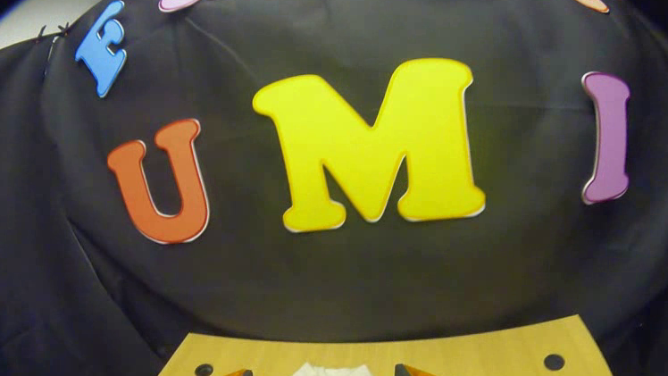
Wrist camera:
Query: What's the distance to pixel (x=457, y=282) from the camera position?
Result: Approximately 0.515 meters.
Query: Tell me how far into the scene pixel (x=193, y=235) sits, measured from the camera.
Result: Approximately 0.572 meters.
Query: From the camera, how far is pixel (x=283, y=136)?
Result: Approximately 0.487 meters.
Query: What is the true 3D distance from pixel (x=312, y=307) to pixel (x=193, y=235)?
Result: Approximately 0.330 meters.
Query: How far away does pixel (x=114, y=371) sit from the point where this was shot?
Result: Approximately 0.521 meters.
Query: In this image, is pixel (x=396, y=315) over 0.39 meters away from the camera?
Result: Yes.
